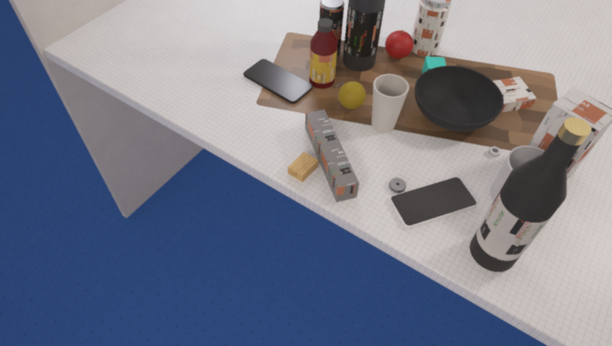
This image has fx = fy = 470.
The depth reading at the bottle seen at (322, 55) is 958 mm.
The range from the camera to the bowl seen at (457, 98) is 1009 mm.
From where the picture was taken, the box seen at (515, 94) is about 987 mm away.
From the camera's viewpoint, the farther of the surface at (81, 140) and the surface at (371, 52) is the surface at (81, 140).
